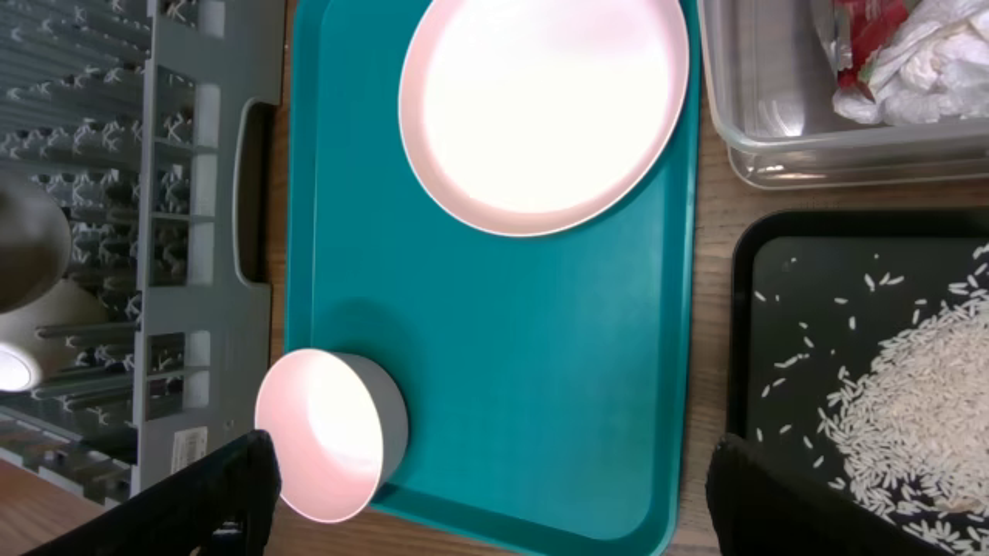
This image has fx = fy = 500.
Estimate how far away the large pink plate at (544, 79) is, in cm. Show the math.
Actual size ≈ 18.1 cm
Opposite edges: (399, 118), (677, 118)
Size in the image = 677 − 399 = 278 px
Depth = focal length × actual size ÷ size in the image = 500 × 18.1 ÷ 278 = 32.6 cm
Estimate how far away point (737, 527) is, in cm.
8.3
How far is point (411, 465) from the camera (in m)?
0.369
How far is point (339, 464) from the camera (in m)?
0.387
